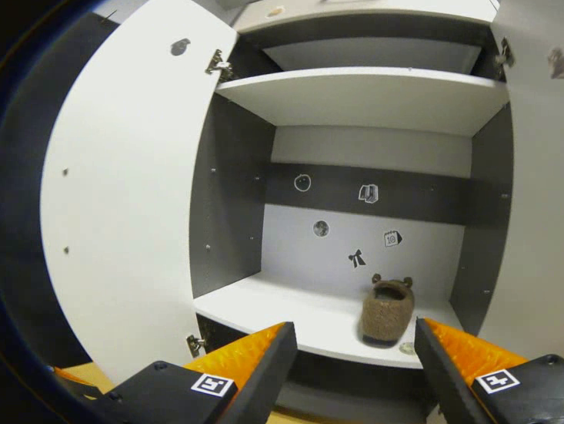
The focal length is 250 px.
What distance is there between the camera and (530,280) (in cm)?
12.5

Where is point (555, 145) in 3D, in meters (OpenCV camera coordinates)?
(0.219, -0.070, 0.100)

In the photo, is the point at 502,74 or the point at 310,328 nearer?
the point at 502,74

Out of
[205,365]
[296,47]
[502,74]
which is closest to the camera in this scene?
[205,365]

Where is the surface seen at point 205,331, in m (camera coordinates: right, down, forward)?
(-0.171, 0.257, 0.421)

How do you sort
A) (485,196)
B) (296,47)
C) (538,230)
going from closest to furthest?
(538,230) → (485,196) → (296,47)

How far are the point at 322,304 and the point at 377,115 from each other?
456 mm

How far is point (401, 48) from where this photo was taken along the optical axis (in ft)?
1.208

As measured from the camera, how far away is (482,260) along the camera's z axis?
11.50 inches

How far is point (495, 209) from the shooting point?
0.261 meters

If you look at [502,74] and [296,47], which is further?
[296,47]

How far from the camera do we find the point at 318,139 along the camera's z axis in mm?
596

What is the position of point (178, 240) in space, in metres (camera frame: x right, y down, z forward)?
(-0.177, 0.050, 0.386)

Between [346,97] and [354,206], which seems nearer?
[346,97]

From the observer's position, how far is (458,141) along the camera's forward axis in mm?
438

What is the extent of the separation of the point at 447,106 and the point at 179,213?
1.634 ft

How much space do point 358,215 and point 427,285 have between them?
0.832ft

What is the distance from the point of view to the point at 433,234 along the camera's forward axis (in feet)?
1.540

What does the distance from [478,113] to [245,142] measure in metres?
0.482

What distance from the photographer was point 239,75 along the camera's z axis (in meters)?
0.447

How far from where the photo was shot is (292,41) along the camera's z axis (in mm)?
418

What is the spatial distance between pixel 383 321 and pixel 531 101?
0.379 meters

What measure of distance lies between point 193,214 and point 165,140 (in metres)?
0.153
